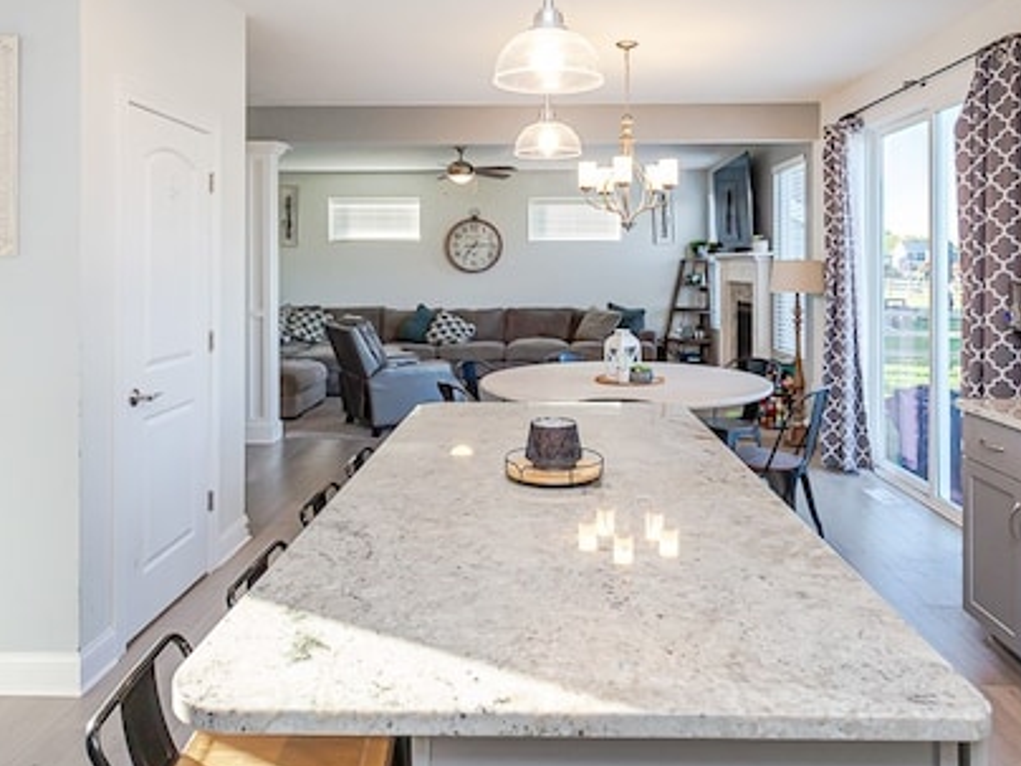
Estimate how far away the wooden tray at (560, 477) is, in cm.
170.6
